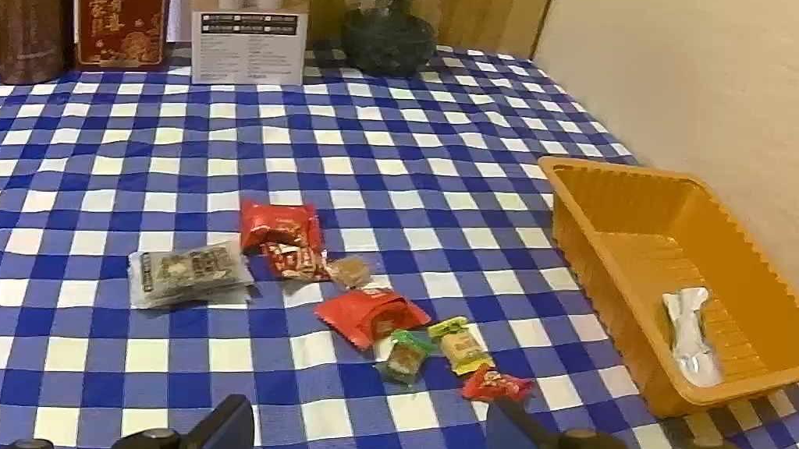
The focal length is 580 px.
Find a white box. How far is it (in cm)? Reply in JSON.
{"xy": [253, 2], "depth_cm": 59.6}
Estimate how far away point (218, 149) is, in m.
0.550
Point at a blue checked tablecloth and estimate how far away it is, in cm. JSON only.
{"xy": [76, 178], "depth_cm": 47.8}
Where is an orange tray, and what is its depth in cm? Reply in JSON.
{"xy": [771, 279], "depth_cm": 44.6}
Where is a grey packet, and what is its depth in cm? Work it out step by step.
Pixel: (189, 277)
Edges: (129, 284), (248, 265)
Size in the image = sqrt((248 - 129)**2 + (284 - 265)**2) = 121 px
Real size ~ 8.7 cm
Distance from the camera = focal length * real size / size in the image = 580 * 8.7 / 121 = 41.7 cm
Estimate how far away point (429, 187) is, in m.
0.560
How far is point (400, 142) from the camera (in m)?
0.614
